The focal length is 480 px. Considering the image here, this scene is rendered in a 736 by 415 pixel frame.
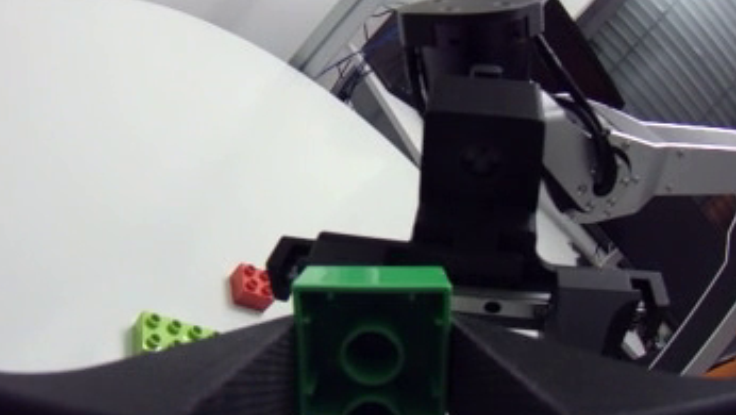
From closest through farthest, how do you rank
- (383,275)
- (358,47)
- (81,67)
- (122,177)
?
1. (383,275)
2. (122,177)
3. (81,67)
4. (358,47)

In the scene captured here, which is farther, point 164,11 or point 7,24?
point 164,11

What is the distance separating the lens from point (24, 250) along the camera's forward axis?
0.270 m

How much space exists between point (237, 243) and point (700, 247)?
1891mm

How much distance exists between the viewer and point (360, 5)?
926 millimetres

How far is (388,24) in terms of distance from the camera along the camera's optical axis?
4.831 feet

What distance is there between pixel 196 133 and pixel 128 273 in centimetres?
24.5

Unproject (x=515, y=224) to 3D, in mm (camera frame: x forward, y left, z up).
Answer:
(178, -56, -7)

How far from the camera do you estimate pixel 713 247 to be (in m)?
1.608

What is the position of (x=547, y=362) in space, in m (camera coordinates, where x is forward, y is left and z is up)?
(0.068, -0.027, -0.024)

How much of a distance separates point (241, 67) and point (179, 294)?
520mm

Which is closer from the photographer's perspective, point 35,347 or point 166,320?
point 35,347

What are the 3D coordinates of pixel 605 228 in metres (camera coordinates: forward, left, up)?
(1.714, -0.917, -0.086)

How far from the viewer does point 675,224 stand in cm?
163.2

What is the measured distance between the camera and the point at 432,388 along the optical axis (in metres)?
0.100

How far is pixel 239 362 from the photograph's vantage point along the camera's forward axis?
6.9 cm

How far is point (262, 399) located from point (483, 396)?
38mm

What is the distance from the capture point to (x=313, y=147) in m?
0.740

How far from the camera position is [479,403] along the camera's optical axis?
0.260 feet

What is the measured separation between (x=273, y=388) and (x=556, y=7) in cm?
131.2

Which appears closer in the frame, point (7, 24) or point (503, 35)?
point (503, 35)

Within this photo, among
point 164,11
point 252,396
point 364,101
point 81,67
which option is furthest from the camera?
point 364,101

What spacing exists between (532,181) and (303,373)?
11.1 centimetres
